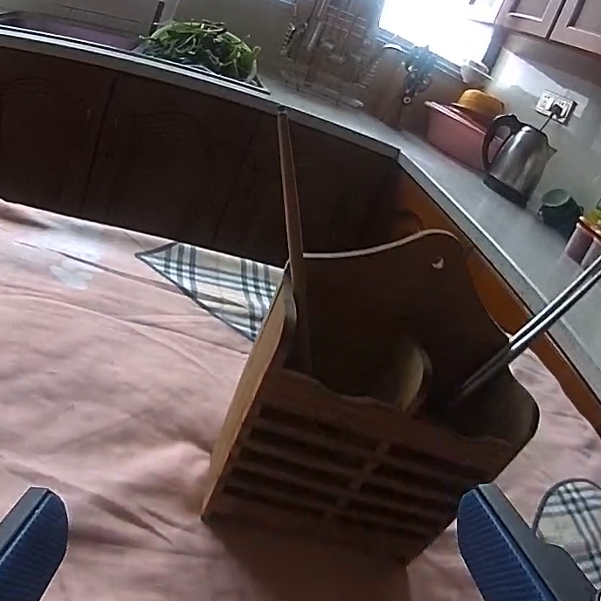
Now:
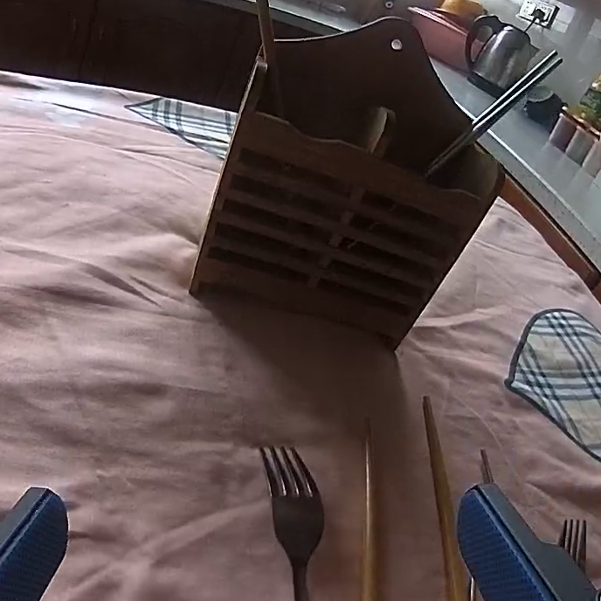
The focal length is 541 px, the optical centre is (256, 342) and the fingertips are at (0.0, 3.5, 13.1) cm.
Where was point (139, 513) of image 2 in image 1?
out of view
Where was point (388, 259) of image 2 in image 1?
[409, 499]
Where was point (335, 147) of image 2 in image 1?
[366, 405]
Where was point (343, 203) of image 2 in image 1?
[368, 455]
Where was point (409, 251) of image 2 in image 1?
[431, 492]
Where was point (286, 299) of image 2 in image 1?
[299, 529]
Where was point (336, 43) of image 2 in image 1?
[371, 261]
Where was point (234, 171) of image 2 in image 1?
[255, 425]
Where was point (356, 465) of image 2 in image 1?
out of view
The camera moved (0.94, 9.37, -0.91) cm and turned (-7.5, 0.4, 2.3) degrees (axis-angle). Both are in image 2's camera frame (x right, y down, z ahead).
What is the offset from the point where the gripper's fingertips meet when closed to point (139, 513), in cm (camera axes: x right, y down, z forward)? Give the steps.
Same point in image 1: out of view, so can't triangulate
Depth ≈ 20.4 cm
Right of the camera ≈ -4.7 cm
Down from the camera ≈ 6.8 cm
Offset = (right, down, depth) − fingertips = (-4.7, 6.8, 20.4) − (0.0, 3.5, 13.1) = (-4.7, 3.3, 7.3) cm
Would the fingertips close on that exact spot? no
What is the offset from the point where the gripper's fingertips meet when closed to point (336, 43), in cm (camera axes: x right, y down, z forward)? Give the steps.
Same point in image 1: (371, 261)
Lens distortion: too large to triangulate
Depth ≈ 27.7 cm
Right of the camera ≈ 4.7 cm
Down from the camera ≈ -17.4 cm
Offset = (right, down, depth) − fingertips = (4.7, -17.4, 27.7) − (0.0, 3.5, 13.1) = (4.7, -20.9, 14.6) cm
Would the fingertips close on that exact spot? no
